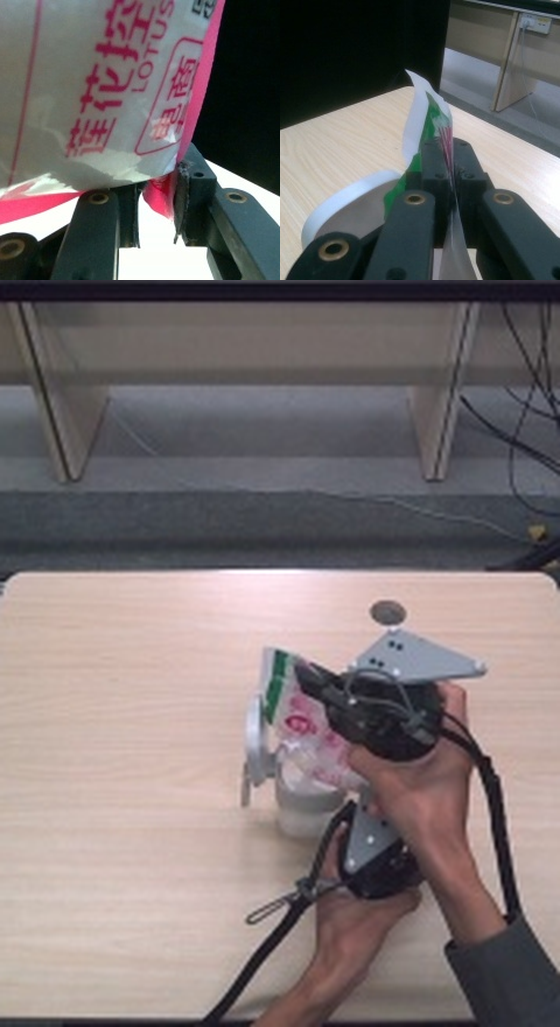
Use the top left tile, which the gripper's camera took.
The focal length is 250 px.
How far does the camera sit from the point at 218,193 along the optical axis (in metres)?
0.074

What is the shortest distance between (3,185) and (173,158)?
0.153 feet

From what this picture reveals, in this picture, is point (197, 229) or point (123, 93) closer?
point (123, 93)

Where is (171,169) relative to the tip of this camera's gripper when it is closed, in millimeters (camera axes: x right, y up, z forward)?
(4, -2, -33)

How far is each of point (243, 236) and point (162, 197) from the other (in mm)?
35

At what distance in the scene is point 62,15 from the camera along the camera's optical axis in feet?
0.136

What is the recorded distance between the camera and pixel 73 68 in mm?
45

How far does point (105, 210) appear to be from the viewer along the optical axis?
0.065 m

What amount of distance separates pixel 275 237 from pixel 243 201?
1.5 cm

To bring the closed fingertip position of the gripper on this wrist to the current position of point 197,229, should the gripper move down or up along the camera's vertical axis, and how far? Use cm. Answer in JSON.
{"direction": "down", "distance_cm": 2.0}

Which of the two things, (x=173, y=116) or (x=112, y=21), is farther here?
(x=173, y=116)

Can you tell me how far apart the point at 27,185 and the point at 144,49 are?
0.041 m

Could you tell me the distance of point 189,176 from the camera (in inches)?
2.90

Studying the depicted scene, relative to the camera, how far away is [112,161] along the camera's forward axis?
6.6 centimetres

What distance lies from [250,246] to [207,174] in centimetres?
2.5

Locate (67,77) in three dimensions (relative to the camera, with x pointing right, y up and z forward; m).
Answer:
(-0.013, 0.011, 0.046)

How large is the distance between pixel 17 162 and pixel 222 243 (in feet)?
0.185

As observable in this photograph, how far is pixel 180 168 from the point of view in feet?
0.258

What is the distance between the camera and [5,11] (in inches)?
1.52

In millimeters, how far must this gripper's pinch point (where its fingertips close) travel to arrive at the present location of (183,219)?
40

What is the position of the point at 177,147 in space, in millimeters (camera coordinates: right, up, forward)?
(11, -2, 76)

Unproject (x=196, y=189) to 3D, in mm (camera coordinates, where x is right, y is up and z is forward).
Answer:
(16, -14, 74)

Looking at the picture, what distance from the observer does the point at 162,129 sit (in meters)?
0.067

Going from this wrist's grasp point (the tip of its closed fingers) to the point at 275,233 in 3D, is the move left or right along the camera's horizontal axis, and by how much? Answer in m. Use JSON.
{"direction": "right", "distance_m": 0.025}
